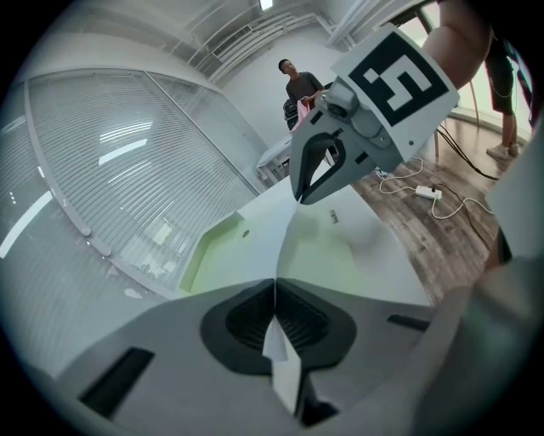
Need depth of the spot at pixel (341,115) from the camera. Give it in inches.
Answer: Roughly 3.8 inches
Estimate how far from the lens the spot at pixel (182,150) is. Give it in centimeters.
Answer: Roughly 68.5 centimeters
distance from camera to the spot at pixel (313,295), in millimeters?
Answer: Roughly 73 millimeters
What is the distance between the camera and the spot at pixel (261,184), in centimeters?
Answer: Roughly 139.7 centimeters
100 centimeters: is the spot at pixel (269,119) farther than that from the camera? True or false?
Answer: True
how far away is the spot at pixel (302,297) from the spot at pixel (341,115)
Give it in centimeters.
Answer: Roughly 15.8 centimeters
